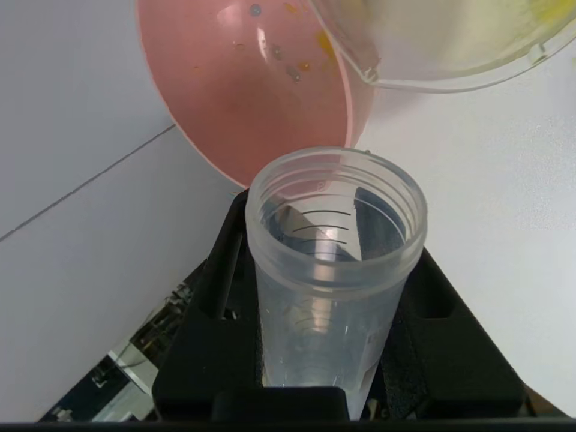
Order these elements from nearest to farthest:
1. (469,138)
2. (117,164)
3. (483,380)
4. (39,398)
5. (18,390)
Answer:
(483,380) → (469,138) → (117,164) → (18,390) → (39,398)

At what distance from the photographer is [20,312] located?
39.3cm

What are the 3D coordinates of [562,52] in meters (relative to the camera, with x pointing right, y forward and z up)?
(0.125, 0.176, 0.074)

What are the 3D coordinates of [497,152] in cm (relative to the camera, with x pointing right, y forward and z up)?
(12.1, 22.4, 3.7)

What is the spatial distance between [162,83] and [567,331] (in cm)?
32.7

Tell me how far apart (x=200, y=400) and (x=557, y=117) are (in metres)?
0.213

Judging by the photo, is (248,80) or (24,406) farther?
(24,406)

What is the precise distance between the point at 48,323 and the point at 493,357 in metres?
0.506

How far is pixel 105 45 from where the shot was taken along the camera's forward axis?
290 mm

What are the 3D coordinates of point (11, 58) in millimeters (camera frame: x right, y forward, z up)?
(-175, 238, 100)

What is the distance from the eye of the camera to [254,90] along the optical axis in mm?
279

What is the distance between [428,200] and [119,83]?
268mm

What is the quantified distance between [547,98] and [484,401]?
18.2 cm

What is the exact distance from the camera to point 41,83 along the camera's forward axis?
0.264m

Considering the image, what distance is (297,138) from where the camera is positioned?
268 mm

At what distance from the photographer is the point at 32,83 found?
0.847ft

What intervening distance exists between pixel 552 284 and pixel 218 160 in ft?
0.785

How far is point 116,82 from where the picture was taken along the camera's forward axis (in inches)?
12.60

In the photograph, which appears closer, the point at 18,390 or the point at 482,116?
the point at 482,116

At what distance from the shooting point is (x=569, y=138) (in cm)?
19.6

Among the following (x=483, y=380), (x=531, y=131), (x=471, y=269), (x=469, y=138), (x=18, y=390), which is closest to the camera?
(x=483, y=380)

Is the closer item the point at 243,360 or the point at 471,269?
the point at 243,360

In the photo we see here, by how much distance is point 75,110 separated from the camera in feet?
0.989
